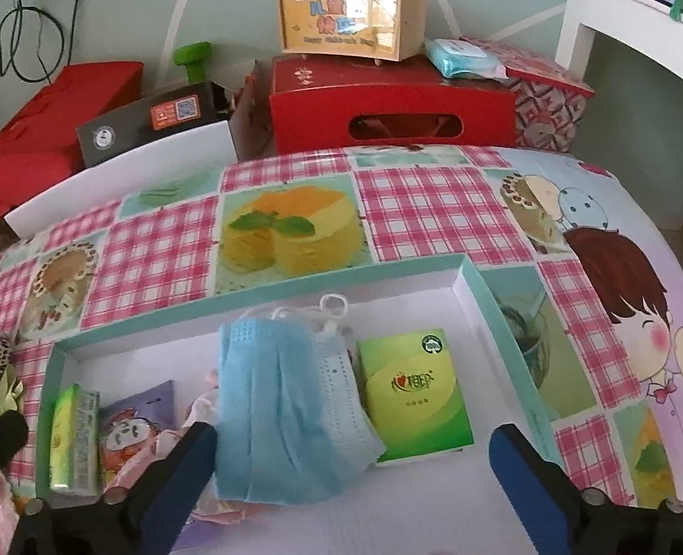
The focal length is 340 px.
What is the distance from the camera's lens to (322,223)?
25.4cm

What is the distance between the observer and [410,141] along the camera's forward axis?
0.40 metres

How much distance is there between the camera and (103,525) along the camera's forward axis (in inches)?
1.75

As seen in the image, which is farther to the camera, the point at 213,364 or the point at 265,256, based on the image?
the point at 265,256

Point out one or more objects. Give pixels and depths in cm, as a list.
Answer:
- blue masks (285, 407): 12.5 cm
- tray (258, 293): 18.6 cm

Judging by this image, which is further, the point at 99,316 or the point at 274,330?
the point at 99,316

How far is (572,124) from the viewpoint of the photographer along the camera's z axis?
0.45 metres

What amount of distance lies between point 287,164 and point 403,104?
17.8 cm

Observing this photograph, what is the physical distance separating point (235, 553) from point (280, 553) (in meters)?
0.02

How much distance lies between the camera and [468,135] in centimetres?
40.0

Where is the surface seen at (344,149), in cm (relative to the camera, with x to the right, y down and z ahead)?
(0.2, -13.1, 32.5)

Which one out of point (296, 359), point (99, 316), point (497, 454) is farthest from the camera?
point (99, 316)

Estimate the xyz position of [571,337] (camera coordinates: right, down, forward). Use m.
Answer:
(0.156, 0.035, 0.186)

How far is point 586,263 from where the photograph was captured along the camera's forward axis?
0.732 feet

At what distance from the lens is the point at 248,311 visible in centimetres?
19.2

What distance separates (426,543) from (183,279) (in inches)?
9.08

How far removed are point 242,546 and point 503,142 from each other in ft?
1.69

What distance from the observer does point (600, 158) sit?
0.68m
